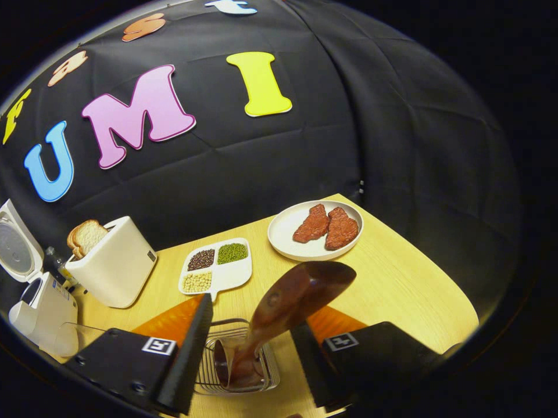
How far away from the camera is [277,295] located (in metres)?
0.082

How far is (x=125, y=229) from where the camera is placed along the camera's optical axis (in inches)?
12.48

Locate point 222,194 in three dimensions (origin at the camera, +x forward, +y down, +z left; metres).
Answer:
(0.555, -0.053, 0.171)

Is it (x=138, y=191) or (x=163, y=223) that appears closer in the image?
(x=138, y=191)

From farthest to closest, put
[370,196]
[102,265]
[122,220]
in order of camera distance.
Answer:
[370,196] → [122,220] → [102,265]

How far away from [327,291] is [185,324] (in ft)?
0.269

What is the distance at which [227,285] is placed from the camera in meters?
0.288

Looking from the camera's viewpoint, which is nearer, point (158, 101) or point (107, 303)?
point (107, 303)

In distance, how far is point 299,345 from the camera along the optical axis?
0.259 feet

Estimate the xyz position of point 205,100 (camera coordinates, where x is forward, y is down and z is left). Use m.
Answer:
(0.429, -0.369, 0.197)

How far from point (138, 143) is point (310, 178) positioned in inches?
22.79

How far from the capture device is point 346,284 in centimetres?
7.4

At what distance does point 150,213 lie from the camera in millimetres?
486

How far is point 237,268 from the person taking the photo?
0.325 m

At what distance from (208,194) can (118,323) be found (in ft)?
1.578

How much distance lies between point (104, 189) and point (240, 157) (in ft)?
1.531

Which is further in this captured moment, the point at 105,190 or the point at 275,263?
the point at 105,190

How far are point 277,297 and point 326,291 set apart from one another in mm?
25

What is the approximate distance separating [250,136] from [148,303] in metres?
0.570

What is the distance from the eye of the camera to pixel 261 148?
546mm

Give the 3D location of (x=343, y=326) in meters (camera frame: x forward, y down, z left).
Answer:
(0.084, 0.077, -0.043)

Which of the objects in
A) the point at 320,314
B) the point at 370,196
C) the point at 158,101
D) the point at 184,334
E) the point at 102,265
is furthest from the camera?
the point at 370,196

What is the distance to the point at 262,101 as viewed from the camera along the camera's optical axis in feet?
1.612
